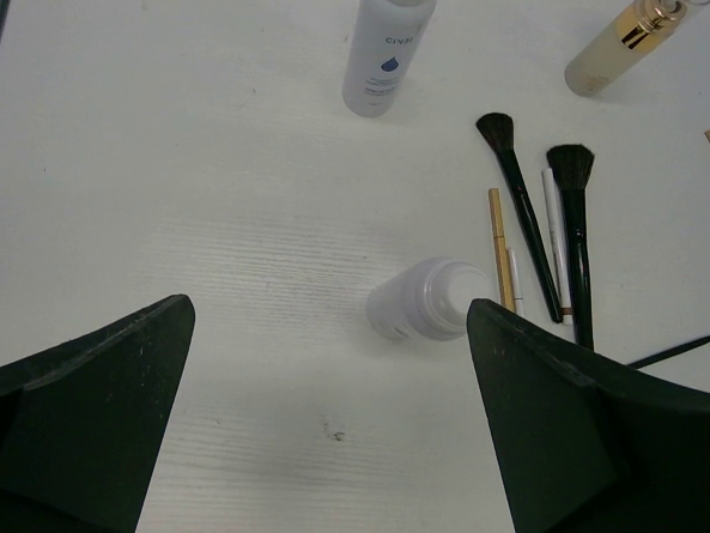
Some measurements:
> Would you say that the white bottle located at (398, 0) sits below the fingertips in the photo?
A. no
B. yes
A
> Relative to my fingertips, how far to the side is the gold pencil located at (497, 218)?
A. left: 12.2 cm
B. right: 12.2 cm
B
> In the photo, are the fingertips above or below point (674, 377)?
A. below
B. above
B
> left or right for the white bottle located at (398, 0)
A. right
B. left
A
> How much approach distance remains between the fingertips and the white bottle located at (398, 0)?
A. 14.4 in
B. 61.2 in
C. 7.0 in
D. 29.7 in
C
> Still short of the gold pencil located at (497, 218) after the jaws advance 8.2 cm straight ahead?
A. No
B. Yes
B
